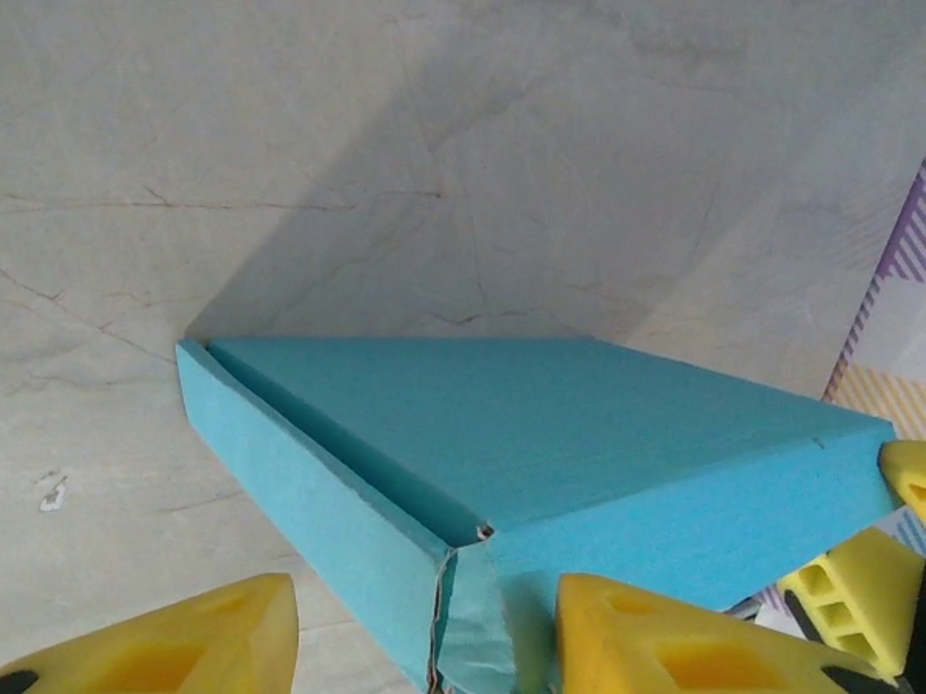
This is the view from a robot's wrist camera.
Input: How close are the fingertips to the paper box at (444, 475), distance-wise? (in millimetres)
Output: 24mm, roughly.
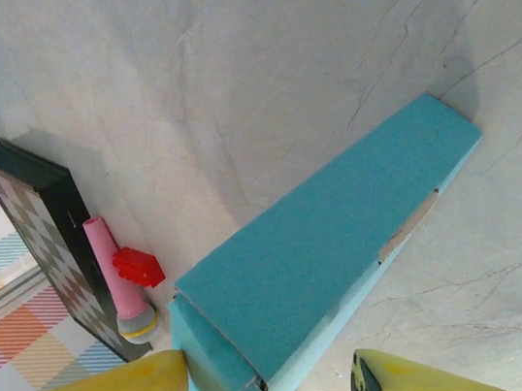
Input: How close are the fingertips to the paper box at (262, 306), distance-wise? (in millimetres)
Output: 19mm, roughly.
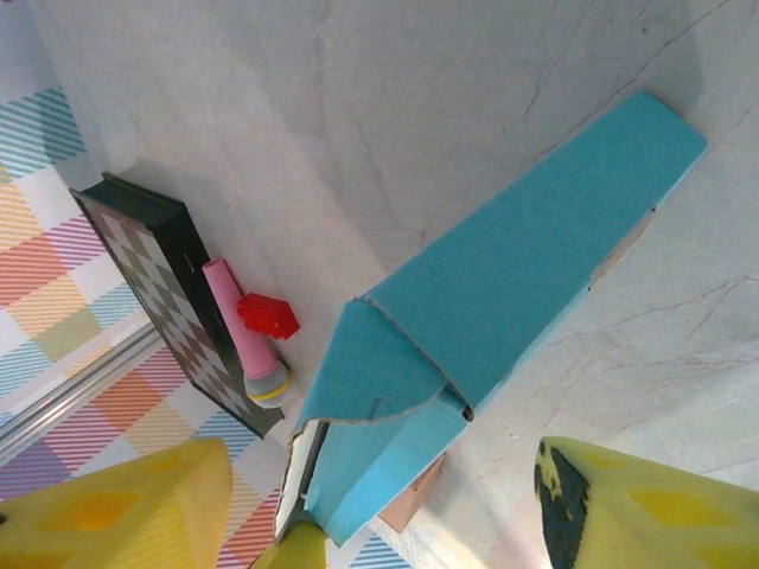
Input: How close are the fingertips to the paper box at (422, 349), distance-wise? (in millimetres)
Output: 24mm, roughly.
